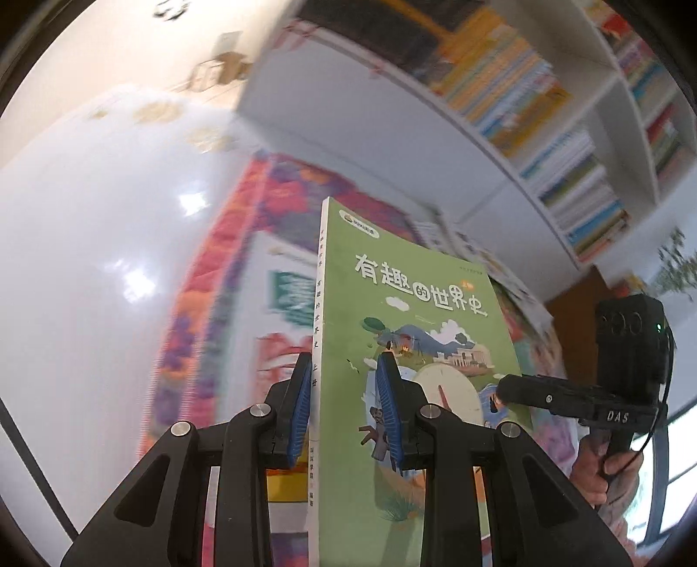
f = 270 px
### Of the white-covered book @ [279, 305] and the green book @ [405, 349], which one is farther from the camera?
the white-covered book

### Is the point at [239, 184] more distant from the camera than 0.13 m?
yes

### What distance is the point at [401, 436] from the camera at?
roughly 0.069 m

### Can you tell how far the point at [451, 428] is from the camera?
roughly 0.068 m

